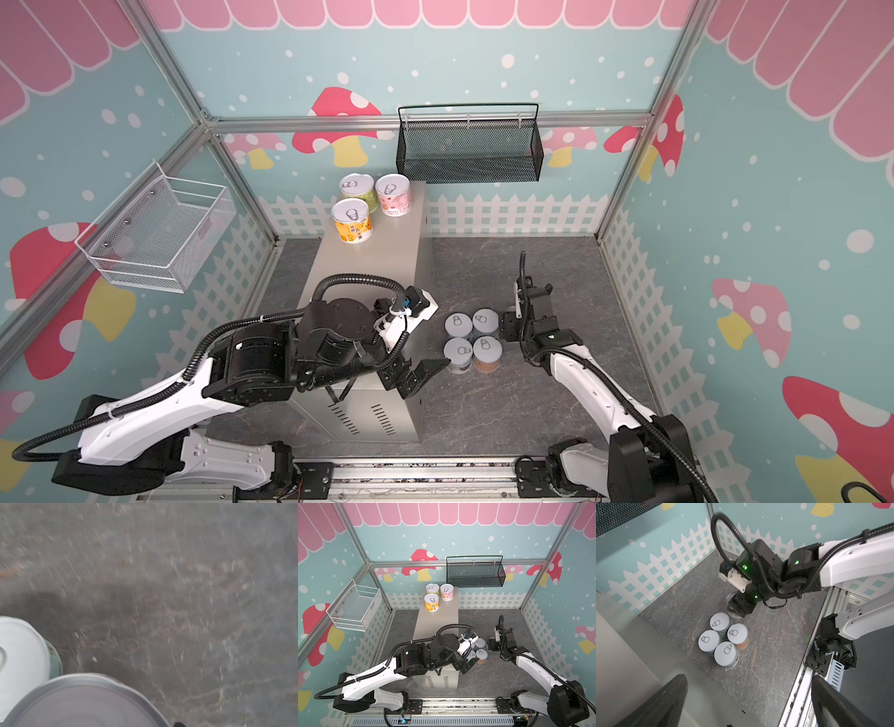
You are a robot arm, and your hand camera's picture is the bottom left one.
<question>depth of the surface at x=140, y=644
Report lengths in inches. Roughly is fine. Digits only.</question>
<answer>9</answer>
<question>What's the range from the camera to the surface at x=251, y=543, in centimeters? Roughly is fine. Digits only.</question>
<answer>29</answer>
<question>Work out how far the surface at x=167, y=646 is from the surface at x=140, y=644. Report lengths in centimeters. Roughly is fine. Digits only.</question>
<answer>3</answer>
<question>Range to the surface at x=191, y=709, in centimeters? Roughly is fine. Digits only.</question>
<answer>22</answer>
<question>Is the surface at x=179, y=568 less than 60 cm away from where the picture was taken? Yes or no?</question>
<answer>Yes.</answer>
